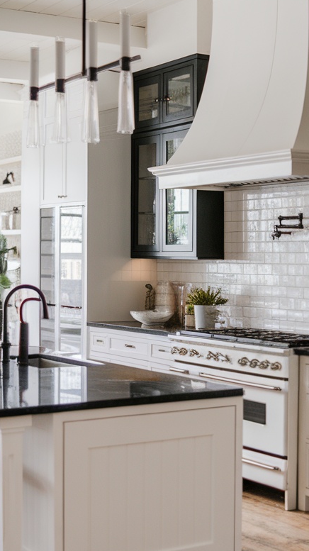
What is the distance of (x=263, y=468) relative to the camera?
5111 mm

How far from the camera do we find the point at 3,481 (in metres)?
3.07

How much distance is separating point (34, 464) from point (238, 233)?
3.34m

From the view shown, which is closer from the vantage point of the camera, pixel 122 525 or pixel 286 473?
pixel 122 525

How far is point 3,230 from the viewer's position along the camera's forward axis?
31.0 ft

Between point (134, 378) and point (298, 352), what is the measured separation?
1388mm

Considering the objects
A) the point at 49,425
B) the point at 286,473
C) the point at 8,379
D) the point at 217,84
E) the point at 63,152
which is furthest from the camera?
the point at 63,152

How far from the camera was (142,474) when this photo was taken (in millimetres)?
3356

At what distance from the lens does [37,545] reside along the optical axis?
3.44 meters

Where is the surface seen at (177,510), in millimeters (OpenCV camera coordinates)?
(92, 937, 3446)

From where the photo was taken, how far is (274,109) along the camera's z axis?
17.3 feet

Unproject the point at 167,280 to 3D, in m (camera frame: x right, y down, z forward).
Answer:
(0.11, 0.04, 7.34)

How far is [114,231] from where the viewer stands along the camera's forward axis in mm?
7182

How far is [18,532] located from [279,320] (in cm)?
326

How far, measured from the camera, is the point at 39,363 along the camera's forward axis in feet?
15.2

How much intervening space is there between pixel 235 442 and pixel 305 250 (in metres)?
2.43

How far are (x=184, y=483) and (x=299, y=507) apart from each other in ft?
5.77

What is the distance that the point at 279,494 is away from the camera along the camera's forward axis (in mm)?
5350

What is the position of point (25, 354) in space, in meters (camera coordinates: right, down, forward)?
(-0.64, 0.39, 4.32)

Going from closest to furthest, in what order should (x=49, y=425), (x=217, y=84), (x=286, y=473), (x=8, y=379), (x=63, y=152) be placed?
(x=49, y=425) < (x=8, y=379) < (x=286, y=473) < (x=217, y=84) < (x=63, y=152)

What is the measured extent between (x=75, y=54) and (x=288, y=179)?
2.68 metres

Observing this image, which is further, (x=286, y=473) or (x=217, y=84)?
(x=217, y=84)

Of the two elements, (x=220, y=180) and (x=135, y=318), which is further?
(x=135, y=318)
